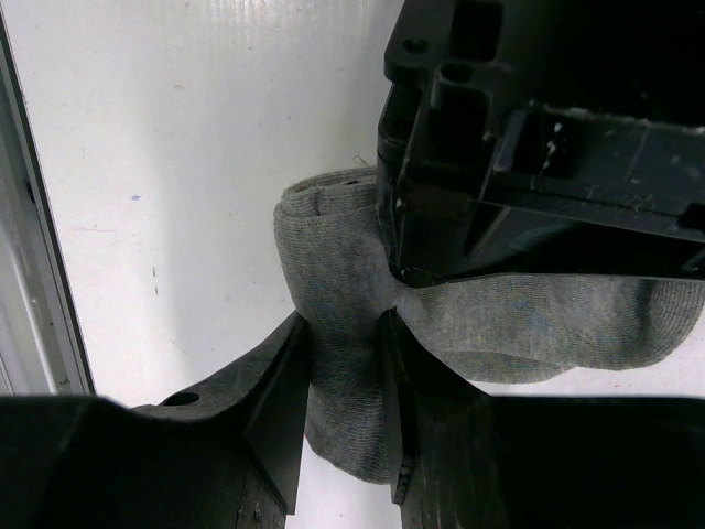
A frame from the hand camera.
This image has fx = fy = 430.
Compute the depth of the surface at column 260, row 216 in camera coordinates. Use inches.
~6.1 inches.
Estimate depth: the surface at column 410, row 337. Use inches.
~4.4 inches.
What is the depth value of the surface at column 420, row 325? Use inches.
~6.3 inches.
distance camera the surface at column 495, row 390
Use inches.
~7.5 inches.
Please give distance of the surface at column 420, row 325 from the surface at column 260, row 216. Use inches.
~2.8 inches.
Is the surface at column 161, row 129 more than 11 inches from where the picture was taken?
No.
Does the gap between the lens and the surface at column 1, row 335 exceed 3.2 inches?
Yes.
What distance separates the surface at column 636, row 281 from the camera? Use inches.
~6.3 inches.
